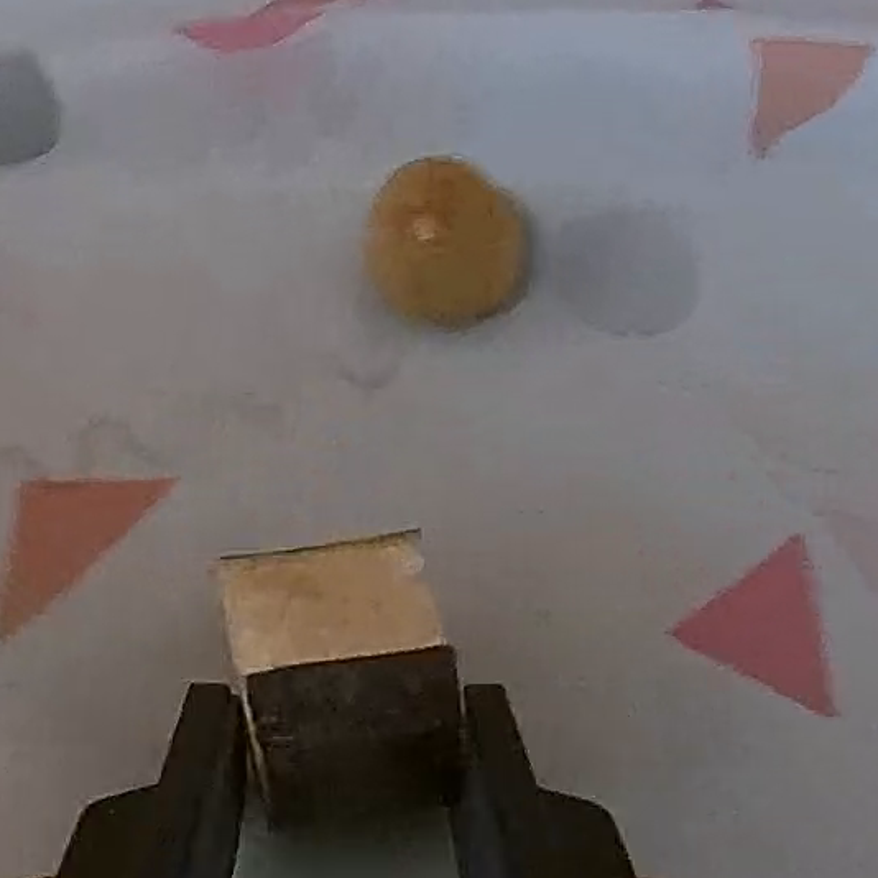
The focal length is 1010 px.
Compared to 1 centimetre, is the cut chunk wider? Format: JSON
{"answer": true}
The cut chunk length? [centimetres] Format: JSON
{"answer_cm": 3.2}
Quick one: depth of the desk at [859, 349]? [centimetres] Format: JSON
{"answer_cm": 15.8}
